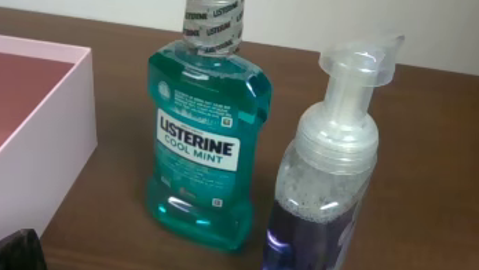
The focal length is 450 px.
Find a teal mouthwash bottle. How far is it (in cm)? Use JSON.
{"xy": [209, 88], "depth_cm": 24.4}
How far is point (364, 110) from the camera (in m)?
0.212
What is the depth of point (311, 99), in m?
0.506
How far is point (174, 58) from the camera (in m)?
0.252
